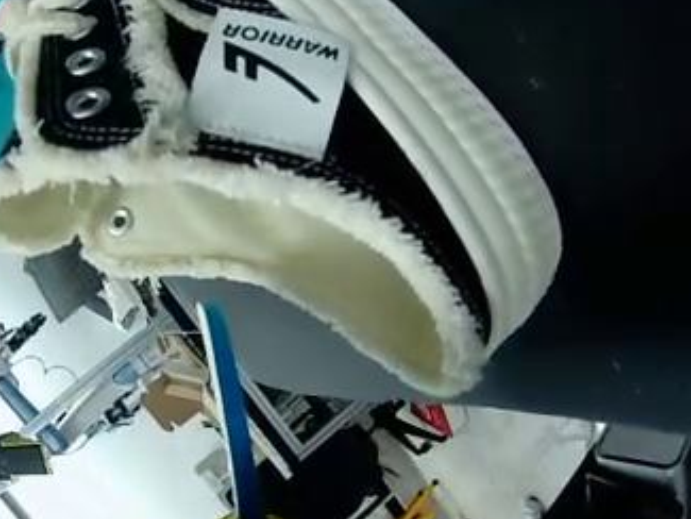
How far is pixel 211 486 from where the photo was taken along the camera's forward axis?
8.749 ft

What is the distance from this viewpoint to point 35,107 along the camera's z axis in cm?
8.8

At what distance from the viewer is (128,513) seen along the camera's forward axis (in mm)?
2365

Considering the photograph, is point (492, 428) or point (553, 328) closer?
point (553, 328)

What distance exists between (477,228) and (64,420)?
74.32 inches

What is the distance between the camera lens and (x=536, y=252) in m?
0.119

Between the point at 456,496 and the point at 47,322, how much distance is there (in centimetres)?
306.4

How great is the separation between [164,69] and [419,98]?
6.4 centimetres

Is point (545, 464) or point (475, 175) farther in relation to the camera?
point (545, 464)

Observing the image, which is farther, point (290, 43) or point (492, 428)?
point (492, 428)

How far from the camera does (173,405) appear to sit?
1689 millimetres

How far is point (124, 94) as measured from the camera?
0.314 ft

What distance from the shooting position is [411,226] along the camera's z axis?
0.342ft

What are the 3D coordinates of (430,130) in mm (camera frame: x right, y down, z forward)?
(23, -33, 110)

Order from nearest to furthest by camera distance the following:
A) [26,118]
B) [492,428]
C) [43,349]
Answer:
[26,118] → [492,428] → [43,349]

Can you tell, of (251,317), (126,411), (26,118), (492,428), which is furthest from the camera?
(126,411)

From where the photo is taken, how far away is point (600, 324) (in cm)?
12.9

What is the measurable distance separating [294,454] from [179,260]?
1359mm

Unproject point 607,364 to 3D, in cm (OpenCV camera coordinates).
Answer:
(9.2, 3.0, 13.3)

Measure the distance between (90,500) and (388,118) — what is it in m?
3.146

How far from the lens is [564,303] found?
138 millimetres

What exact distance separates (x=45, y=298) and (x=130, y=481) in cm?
145.0

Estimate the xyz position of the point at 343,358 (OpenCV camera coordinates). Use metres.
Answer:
(-0.001, 0.072, 0.323)
